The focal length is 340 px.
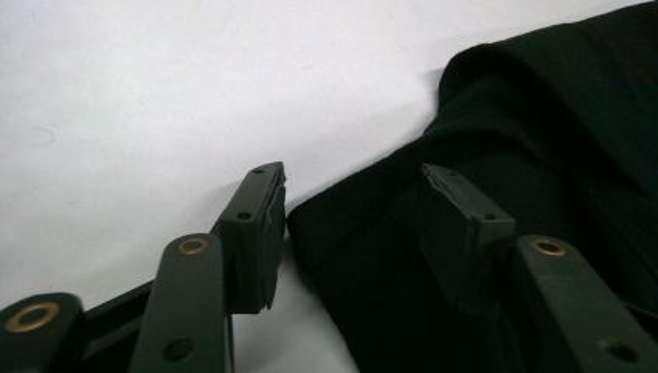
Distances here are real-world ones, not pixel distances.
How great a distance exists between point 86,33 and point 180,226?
87 millimetres

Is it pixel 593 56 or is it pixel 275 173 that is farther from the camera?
pixel 593 56

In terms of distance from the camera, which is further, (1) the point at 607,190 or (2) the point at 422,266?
(1) the point at 607,190

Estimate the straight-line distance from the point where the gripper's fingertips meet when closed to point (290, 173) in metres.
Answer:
0.025

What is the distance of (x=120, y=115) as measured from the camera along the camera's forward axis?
0.377ft

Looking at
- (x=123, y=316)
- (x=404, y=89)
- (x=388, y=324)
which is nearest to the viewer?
(x=123, y=316)

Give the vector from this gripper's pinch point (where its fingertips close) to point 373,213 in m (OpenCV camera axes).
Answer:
(0.003, 0.006, -0.011)

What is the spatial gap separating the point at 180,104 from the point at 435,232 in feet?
0.320

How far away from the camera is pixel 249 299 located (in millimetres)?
74

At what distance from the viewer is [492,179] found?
0.380 feet

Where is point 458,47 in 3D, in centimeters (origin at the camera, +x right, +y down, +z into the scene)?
(6.7, -7.1, 17.2)

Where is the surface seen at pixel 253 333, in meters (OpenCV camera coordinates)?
(-0.021, 0.041, 0.095)

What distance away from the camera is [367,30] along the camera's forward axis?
162mm

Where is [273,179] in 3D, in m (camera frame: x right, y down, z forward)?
(-0.015, -0.002, 0.091)

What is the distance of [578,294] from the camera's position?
5.5 cm

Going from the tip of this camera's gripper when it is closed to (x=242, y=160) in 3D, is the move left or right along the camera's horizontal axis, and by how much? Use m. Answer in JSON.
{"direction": "left", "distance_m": 0.040}

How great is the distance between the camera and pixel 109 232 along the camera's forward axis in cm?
9.8

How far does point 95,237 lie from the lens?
9.6 centimetres

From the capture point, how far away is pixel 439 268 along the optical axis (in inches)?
3.34

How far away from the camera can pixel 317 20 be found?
158mm

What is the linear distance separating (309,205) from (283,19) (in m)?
0.100

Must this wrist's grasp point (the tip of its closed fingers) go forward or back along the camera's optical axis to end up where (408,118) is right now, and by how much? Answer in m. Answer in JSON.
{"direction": "forward", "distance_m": 0.031}

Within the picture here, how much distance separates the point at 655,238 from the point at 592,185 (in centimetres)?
2.3

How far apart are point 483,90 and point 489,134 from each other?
0.082 ft

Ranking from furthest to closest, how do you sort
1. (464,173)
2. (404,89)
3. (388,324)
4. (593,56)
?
(593,56), (404,89), (464,173), (388,324)

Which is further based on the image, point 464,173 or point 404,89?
point 404,89

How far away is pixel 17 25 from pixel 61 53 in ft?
0.063
